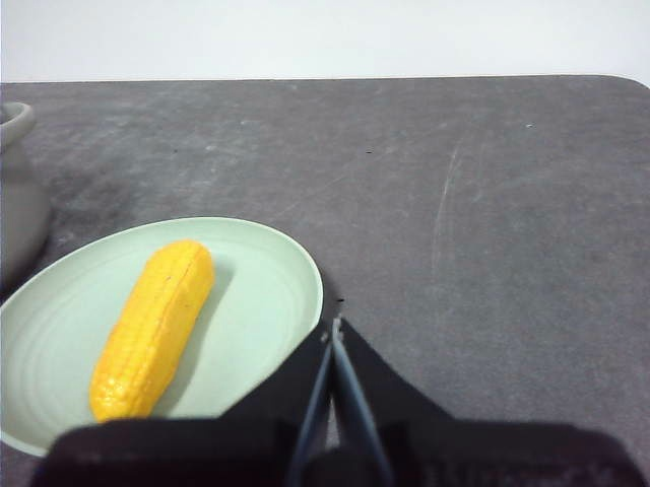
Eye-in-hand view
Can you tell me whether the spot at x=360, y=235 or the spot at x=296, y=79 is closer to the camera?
The spot at x=360, y=235.
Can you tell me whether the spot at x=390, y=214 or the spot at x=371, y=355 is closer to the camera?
The spot at x=371, y=355.
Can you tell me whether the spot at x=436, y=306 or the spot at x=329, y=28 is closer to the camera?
The spot at x=436, y=306.
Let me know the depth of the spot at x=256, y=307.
12.0 in.
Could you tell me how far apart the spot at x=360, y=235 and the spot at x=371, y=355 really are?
10.7 in.
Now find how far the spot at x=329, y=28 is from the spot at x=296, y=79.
3.8 in.
